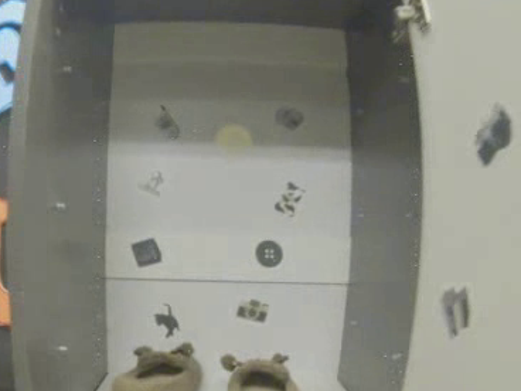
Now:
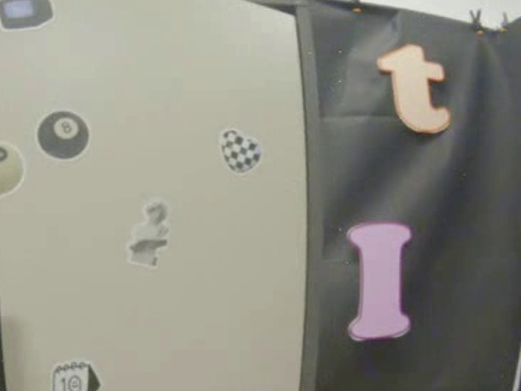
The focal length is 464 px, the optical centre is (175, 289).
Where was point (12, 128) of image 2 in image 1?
moved
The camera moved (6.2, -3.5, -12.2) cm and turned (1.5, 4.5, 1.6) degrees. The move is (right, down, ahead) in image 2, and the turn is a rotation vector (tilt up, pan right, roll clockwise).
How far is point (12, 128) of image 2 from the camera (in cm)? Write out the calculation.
Match in image 1: it moved, so can't triangulate
Depth ~ 32.6 cm
